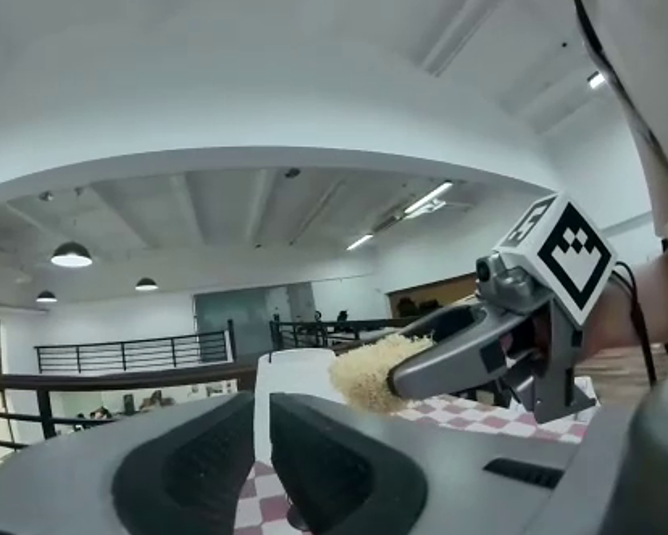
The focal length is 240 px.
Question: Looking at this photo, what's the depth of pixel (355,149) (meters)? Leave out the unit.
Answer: 1.59

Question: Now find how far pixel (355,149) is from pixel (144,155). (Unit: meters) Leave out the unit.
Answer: 1.33

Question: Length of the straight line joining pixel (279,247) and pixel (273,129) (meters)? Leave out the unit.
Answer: 5.63

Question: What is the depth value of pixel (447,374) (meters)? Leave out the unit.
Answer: 0.15

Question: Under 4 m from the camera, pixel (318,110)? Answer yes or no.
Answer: Yes.

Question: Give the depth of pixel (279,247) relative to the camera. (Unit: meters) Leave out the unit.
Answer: 6.85

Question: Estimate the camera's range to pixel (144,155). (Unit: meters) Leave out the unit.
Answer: 1.02

